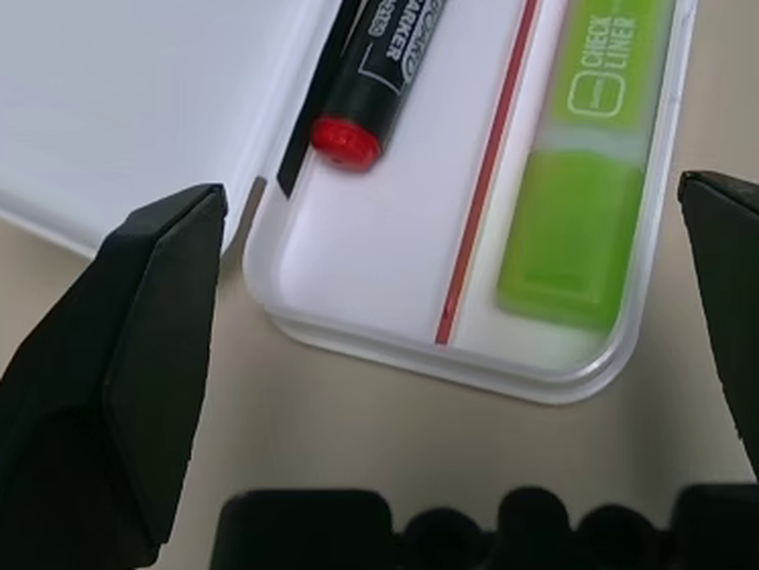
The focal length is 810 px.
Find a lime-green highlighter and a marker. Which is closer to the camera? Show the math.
Lime-green highlighter: at (568, 249), depth ≈ 16.7 cm
Marker: at (405, 1), depth ≈ 20.3 cm
Compare the depths: 16.7 < 20.3
Closer to the camera: lime-green highlighter
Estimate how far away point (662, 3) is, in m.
0.193
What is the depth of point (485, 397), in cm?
16.8
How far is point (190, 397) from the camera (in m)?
0.103
